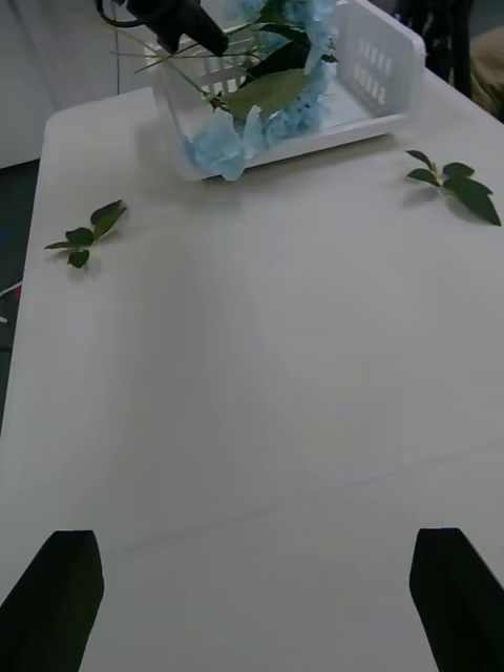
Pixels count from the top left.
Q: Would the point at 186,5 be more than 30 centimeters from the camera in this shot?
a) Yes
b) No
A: a) Yes
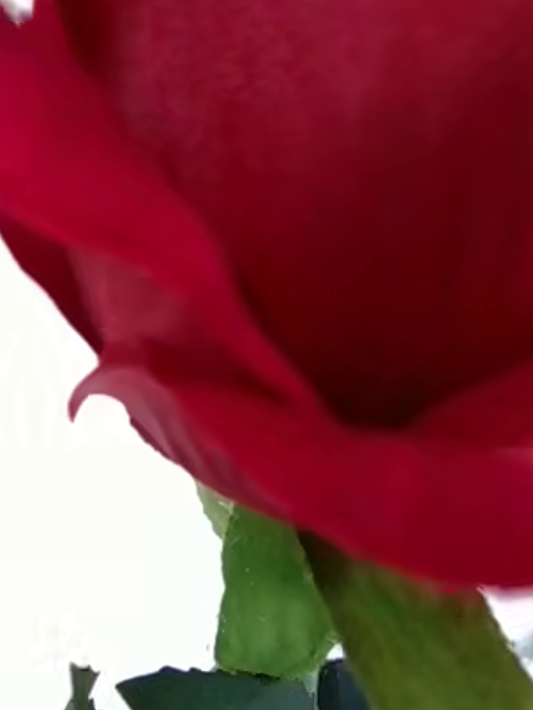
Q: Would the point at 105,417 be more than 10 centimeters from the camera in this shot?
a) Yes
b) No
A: a) Yes
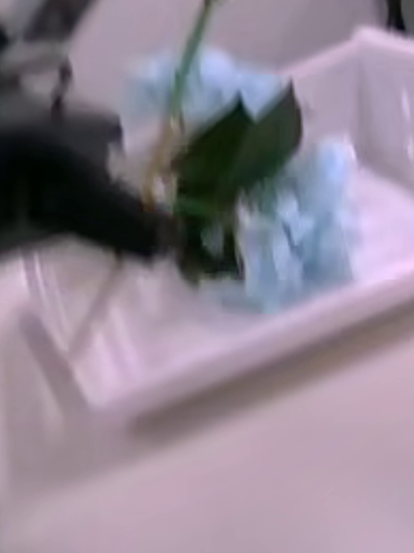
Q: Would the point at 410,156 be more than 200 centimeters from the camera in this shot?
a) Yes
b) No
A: b) No
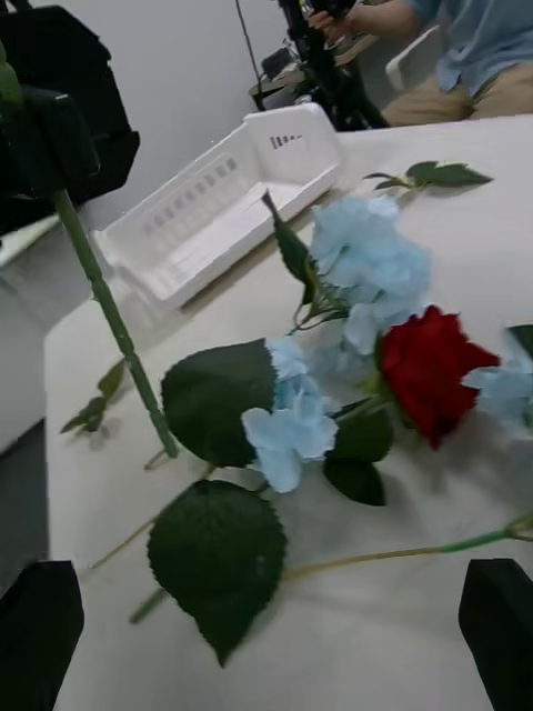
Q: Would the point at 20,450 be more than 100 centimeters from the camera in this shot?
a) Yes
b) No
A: a) Yes
